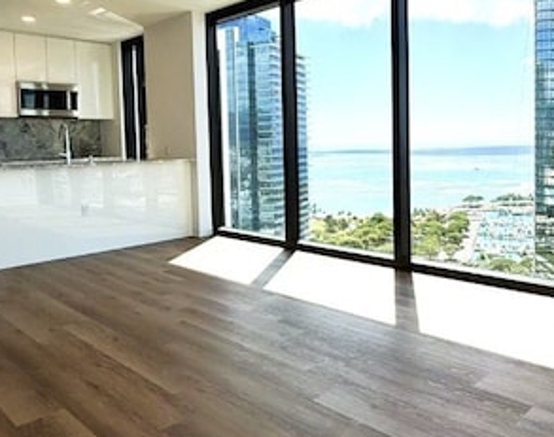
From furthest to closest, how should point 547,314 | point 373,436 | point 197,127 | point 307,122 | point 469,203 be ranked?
point 197,127
point 307,122
point 469,203
point 547,314
point 373,436

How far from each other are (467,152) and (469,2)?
1087 mm

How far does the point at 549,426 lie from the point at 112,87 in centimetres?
681

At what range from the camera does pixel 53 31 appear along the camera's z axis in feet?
20.7

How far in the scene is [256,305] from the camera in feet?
10.9

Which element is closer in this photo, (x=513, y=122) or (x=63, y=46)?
(x=513, y=122)

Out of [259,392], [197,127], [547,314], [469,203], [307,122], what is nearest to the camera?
[259,392]

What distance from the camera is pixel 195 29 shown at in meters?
5.49

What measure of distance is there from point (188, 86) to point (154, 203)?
1.39 meters

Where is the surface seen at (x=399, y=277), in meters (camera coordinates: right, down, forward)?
(0.98, 0.43, 3.77)

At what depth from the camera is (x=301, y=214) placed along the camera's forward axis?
4.93 m

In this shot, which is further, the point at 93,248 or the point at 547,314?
the point at 93,248

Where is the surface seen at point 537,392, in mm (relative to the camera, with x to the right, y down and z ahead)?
(1087, 706, 1969)

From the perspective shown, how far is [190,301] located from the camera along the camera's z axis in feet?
11.4

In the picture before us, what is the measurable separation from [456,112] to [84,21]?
456 cm

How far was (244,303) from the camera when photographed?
3368 millimetres

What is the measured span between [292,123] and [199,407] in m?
3.27

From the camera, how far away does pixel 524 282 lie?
3.22 meters

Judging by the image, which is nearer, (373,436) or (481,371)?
(373,436)

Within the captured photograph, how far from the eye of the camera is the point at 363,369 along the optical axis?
2298 millimetres

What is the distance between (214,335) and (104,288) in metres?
1.42

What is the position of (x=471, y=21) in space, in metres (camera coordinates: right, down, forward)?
(1.42, -1.43, 3.26)

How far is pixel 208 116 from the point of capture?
5.79 m
